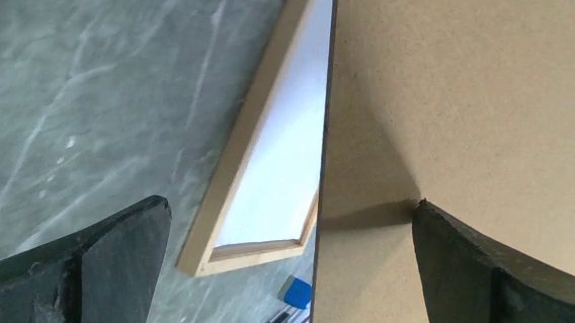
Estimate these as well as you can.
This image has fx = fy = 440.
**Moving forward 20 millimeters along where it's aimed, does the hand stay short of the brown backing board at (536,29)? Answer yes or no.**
yes

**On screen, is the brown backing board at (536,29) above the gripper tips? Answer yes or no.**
yes

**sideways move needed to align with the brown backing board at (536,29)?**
right: 7.8 centimeters

